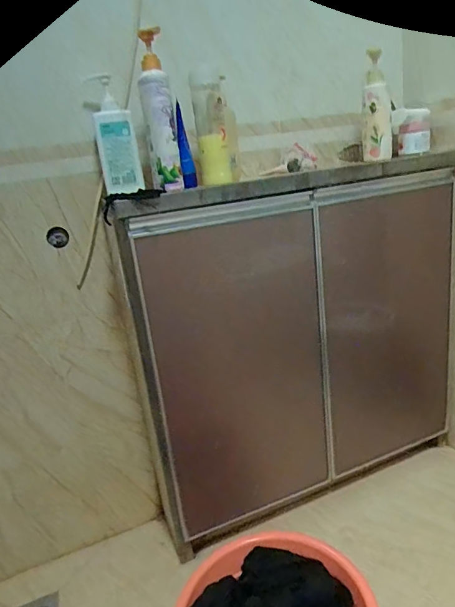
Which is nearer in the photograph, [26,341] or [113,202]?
[113,202]

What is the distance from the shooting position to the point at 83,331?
0.961 meters

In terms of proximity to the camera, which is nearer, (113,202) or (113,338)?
(113,202)

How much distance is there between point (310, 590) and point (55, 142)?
35.78 inches

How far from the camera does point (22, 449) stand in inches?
41.07

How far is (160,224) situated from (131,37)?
0.336 meters

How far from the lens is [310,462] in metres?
1.100

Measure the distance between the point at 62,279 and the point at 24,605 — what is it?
74.6 cm

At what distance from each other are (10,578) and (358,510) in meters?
0.833

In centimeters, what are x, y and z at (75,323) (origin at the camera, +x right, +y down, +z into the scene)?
(-32.6, 4.2, 94.4)

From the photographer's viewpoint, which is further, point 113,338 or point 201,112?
point 113,338

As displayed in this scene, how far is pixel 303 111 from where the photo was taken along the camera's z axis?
1009mm

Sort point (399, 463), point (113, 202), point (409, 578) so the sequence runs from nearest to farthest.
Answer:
point (113, 202) → point (409, 578) → point (399, 463)

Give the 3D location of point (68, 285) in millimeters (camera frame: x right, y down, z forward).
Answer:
(-327, -37, 908)

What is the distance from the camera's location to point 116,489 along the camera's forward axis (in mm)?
1141

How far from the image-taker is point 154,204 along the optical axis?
768 mm

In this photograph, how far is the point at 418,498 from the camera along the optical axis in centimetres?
104.9

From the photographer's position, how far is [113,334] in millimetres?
1006

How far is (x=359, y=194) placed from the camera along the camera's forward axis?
0.940 metres

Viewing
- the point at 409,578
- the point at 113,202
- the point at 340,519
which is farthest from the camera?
the point at 340,519

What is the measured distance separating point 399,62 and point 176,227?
704 millimetres

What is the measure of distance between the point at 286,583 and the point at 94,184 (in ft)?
2.725

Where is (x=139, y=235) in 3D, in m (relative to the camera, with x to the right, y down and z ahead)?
(-0.154, -0.119, 0.770)
